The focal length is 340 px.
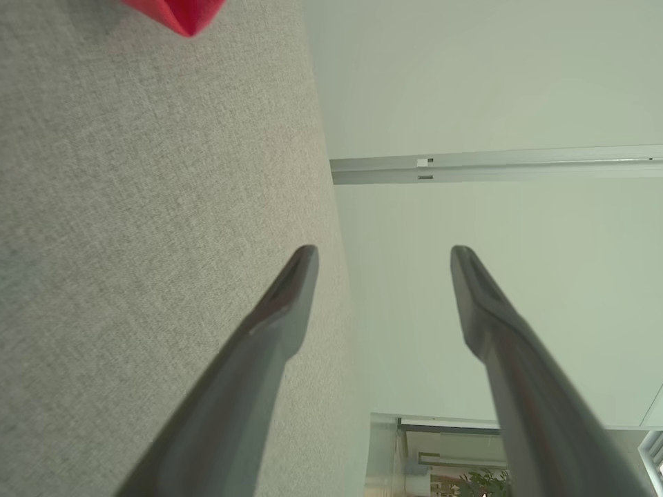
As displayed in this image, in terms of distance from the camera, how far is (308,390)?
0.336m

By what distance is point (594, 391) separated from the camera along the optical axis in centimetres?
100.1

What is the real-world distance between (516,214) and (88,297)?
81.3 centimetres

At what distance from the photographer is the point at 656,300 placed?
0.778m

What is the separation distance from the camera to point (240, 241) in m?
0.228

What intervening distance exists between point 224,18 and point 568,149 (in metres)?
0.702

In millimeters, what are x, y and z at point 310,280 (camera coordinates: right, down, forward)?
(-5, 9, 97)

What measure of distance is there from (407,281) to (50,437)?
2.855 feet

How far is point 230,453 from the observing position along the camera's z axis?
59mm

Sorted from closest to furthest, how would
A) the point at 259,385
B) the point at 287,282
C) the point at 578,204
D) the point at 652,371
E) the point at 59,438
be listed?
1. the point at 259,385
2. the point at 287,282
3. the point at 59,438
4. the point at 578,204
5. the point at 652,371

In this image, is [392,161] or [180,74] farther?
[392,161]

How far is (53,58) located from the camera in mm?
123

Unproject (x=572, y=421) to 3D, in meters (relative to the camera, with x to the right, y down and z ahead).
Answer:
(0.042, 0.031, 0.054)

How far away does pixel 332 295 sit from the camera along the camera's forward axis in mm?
416

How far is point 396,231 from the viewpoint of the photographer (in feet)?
2.822

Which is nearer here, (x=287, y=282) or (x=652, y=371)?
(x=287, y=282)

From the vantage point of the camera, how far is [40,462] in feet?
0.425

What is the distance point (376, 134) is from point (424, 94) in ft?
0.423

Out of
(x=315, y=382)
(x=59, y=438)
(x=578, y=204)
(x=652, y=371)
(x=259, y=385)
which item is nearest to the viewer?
(x=259, y=385)

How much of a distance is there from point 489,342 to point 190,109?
0.181 metres

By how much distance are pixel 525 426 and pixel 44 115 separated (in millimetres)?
168

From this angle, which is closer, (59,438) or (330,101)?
(59,438)

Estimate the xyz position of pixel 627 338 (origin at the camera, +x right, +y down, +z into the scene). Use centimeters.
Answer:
(84.7, 26.2, 86.4)
